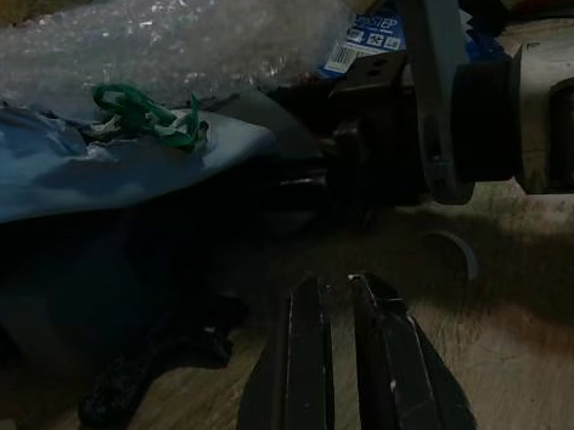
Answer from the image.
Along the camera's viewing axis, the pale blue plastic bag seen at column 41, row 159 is 14.8 centimetres out.
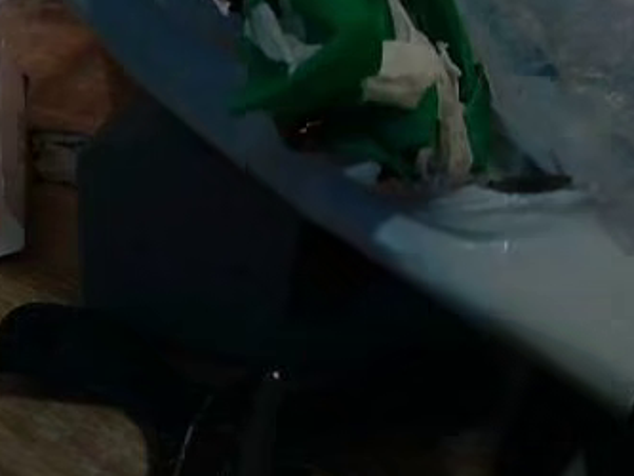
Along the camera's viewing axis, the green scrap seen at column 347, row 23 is 7.4 centimetres out.
